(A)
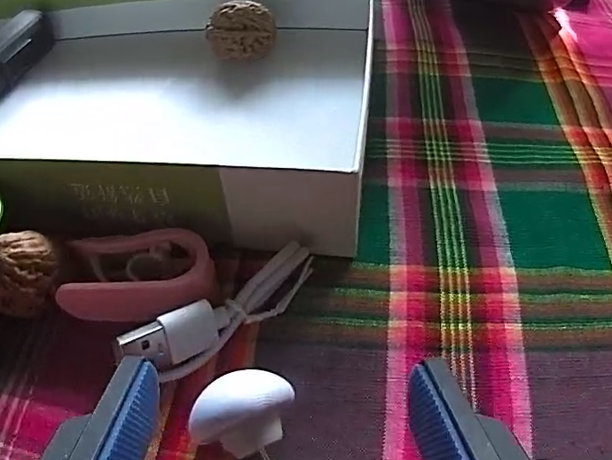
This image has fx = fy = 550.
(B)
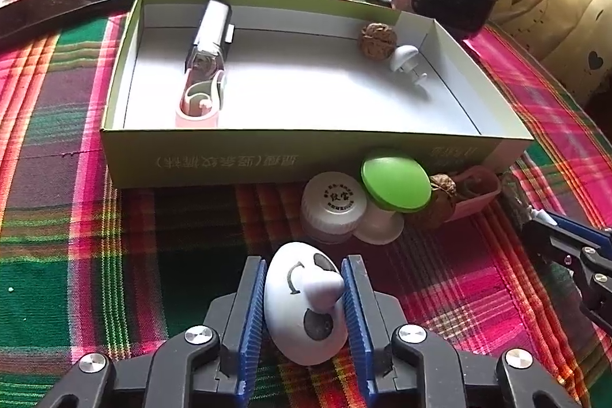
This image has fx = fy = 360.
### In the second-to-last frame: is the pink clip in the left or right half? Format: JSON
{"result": "left"}

